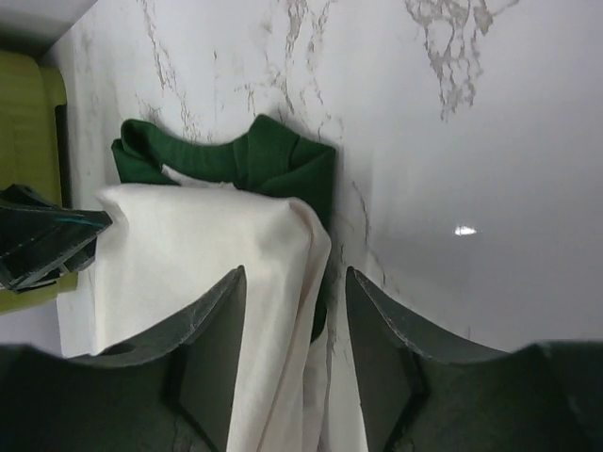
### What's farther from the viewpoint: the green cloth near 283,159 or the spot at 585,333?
green cloth near 283,159

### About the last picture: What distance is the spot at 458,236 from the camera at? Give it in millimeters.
129

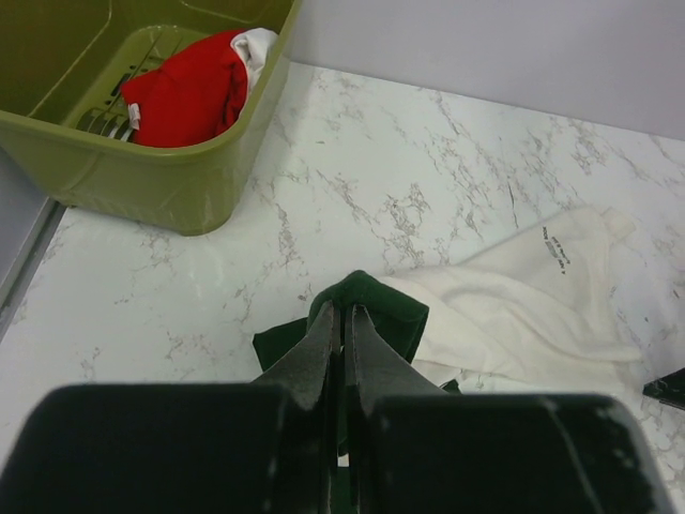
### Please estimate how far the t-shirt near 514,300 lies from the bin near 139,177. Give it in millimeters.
455

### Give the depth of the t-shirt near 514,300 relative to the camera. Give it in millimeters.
541

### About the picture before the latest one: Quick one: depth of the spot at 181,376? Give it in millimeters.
69

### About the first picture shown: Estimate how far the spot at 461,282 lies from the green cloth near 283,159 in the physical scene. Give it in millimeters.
97

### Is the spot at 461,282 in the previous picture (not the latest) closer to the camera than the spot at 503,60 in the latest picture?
Yes.

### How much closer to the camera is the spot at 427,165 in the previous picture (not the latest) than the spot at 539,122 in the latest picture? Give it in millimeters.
603

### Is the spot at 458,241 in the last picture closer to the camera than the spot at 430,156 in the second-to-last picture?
No.

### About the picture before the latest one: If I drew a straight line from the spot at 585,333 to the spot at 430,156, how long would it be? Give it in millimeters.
72

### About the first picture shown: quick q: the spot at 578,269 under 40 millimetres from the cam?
No.

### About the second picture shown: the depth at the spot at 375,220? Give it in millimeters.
566

